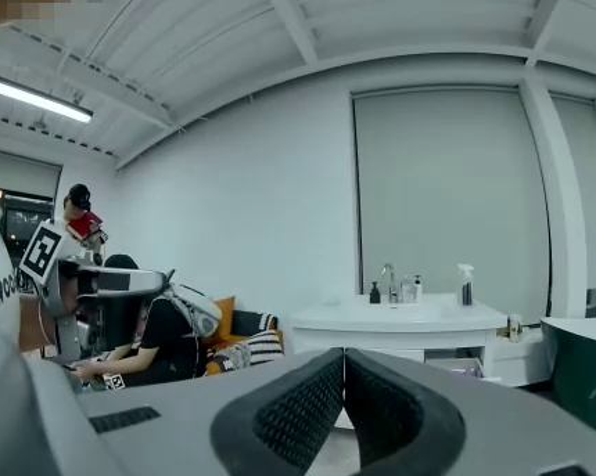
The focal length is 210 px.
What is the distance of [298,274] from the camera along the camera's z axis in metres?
1.565

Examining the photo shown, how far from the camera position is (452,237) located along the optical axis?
4.080 feet

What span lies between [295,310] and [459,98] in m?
2.250

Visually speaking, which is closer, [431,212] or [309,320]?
[309,320]

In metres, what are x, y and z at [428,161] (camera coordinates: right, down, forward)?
(0.984, -0.618, 1.357)

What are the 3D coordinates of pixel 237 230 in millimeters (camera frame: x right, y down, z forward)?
(-530, -68, 1867)

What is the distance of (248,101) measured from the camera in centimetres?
202.1

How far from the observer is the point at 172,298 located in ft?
3.819

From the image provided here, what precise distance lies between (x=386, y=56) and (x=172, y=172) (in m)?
2.581

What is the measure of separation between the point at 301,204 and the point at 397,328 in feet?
3.701

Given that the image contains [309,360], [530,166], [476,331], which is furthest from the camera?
[530,166]

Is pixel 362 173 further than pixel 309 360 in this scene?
Yes

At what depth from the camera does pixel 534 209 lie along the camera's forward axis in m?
0.953

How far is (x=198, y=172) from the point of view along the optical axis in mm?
2214

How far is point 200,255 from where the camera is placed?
6.775 feet

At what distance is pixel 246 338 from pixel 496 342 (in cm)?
184.3

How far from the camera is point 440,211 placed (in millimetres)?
1298

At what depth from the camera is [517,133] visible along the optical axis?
3.348 ft

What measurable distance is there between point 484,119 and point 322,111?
4.529 feet

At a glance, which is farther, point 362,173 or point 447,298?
point 362,173

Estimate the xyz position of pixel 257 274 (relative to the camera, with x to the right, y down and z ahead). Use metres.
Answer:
(-0.340, 0.298, 1.734)

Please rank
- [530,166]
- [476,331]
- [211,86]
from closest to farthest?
[476,331]
[530,166]
[211,86]

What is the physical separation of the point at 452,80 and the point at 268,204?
1.944 meters
